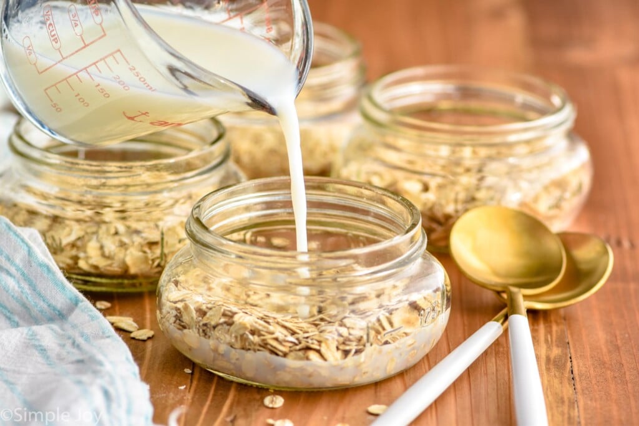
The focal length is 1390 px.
(1) Looking at this photo, would you say the jar lip at <295, 257> is nearer to the camera than the spoon bowl at <576, 273>?
Solution: Yep
(2) What is the true 3D distance from the jar lip at <295, 257> to pixel <64, 242>? Measure in centimeters. Round it.
Solution: ~11 cm
(3) How far is pixel <206, 29> from me, looking through this camera? Measure in centimeters. Round it.
Solution: ~52 cm
